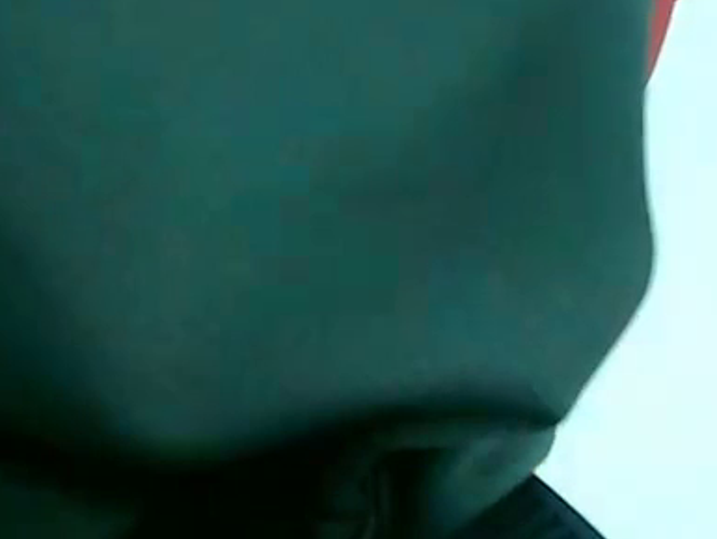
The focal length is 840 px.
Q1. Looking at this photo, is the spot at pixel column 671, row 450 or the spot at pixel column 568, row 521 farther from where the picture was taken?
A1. The spot at pixel column 671, row 450.

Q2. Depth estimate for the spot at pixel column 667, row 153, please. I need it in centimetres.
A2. 17.9 cm.

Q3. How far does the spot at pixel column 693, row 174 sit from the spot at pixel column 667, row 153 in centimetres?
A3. 0.7 cm.

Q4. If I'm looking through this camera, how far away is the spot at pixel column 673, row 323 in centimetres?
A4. 18.4 cm.

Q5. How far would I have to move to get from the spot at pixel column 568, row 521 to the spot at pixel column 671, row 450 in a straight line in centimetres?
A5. 9.8 cm.

